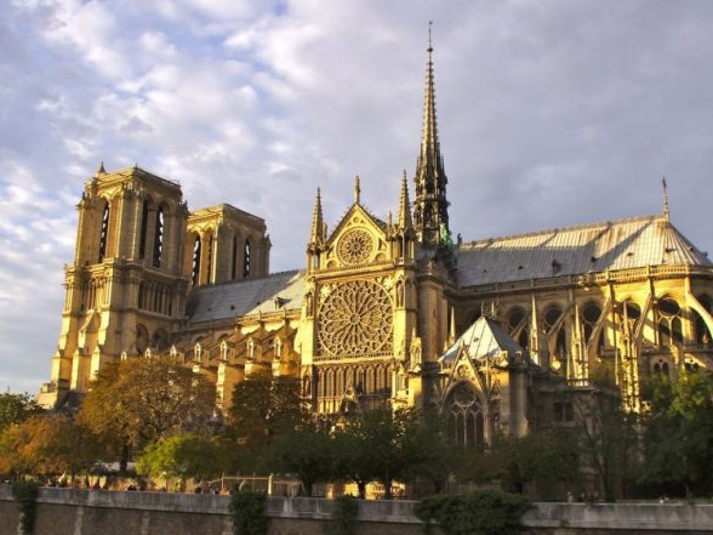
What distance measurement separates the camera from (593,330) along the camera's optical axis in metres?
61.5

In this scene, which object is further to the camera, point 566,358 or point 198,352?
point 198,352

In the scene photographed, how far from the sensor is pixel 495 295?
6947cm

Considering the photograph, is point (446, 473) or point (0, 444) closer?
point (446, 473)

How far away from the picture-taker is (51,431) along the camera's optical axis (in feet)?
182

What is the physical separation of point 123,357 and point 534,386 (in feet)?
131

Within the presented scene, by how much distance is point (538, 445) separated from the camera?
38.1 metres

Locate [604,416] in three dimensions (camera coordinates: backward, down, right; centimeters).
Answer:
(-4147, 672, 1117)

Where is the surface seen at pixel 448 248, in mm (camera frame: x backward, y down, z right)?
(-75052, -1569, 7414)

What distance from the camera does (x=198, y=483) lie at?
50.1 metres

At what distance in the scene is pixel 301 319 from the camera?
2949 inches

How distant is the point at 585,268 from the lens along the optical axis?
225 ft

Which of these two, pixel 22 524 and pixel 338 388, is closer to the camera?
pixel 22 524

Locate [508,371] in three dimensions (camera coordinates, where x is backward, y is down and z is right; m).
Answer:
(-45.73, 5.16, 7.53)

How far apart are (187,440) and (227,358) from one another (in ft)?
79.5

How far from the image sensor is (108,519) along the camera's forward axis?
41827 mm

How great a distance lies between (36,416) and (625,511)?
47.8 m

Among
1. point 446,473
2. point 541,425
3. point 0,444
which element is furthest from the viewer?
point 0,444

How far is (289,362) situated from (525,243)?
2108 centimetres

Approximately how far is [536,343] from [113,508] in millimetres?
25206

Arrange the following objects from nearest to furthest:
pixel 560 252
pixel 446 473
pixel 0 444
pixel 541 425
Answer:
pixel 446 473 < pixel 541 425 < pixel 0 444 < pixel 560 252

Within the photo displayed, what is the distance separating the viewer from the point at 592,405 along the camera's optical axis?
45.8 metres

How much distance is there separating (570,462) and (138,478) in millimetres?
26634
